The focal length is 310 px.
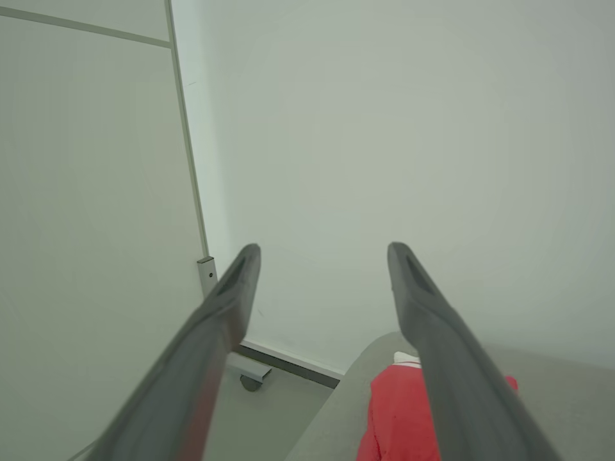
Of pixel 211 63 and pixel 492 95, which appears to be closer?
pixel 492 95

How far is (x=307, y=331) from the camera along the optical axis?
2.767 ft

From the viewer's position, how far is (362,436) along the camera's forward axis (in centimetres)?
34.3

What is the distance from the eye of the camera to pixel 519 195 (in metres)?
0.536

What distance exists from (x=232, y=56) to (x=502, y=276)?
0.802m

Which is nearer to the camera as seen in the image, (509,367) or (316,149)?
(509,367)

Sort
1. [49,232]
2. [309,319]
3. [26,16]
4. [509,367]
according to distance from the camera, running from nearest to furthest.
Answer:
1. [509,367]
2. [26,16]
3. [49,232]
4. [309,319]

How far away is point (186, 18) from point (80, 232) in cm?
57.6

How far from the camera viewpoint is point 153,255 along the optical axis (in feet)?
2.616

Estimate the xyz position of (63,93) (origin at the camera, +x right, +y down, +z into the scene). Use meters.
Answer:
(-0.465, -0.263, 0.611)

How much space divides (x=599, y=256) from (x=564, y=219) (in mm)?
83

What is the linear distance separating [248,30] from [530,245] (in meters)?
0.779

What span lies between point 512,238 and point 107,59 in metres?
0.882

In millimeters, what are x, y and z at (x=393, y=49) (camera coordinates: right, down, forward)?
(168, -350, 607)

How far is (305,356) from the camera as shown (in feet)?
2.832

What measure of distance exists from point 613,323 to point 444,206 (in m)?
0.346

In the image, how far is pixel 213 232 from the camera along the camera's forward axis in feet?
3.092

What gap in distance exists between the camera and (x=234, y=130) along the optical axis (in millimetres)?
850

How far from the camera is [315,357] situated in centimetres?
84.3

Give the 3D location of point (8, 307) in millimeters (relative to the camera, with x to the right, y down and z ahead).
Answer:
(-520, 134, 539)

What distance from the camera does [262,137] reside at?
80.4cm

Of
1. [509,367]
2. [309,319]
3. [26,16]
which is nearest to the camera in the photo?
[509,367]

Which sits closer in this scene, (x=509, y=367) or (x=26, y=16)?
(x=509, y=367)
